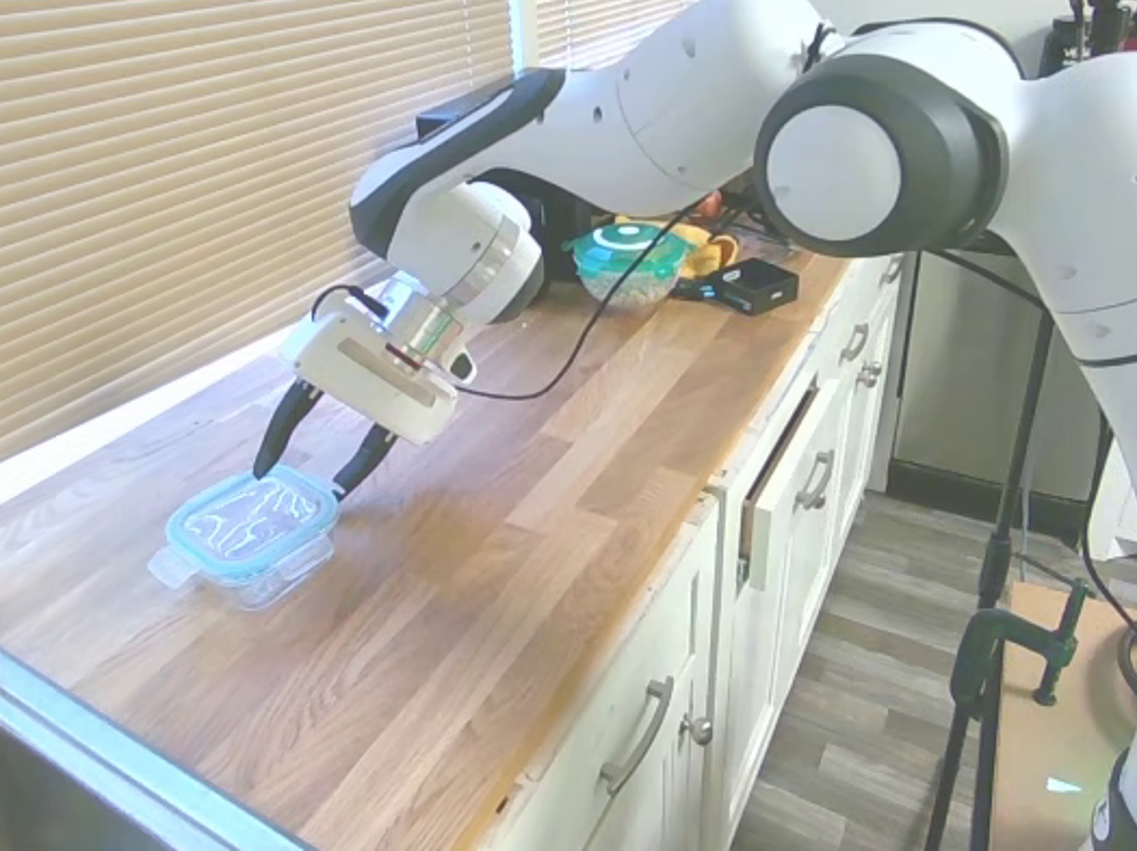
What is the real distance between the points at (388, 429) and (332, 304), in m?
0.154
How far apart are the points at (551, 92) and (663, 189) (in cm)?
10.3
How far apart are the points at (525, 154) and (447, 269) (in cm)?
15.0
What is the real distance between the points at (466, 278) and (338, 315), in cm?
13.0
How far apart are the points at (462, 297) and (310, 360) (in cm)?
15.2
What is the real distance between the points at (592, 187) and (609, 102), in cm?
6.1
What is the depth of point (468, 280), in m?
0.725
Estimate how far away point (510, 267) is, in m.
0.731
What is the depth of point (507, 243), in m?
0.733
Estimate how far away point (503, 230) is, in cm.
73.6
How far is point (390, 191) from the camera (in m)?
0.682
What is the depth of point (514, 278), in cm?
73.3
